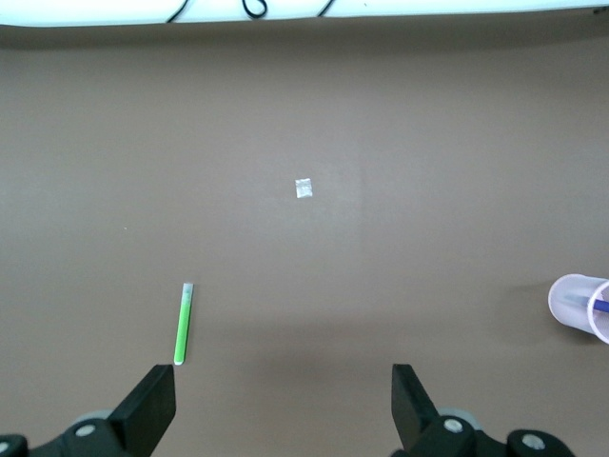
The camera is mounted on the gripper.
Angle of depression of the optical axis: 86°
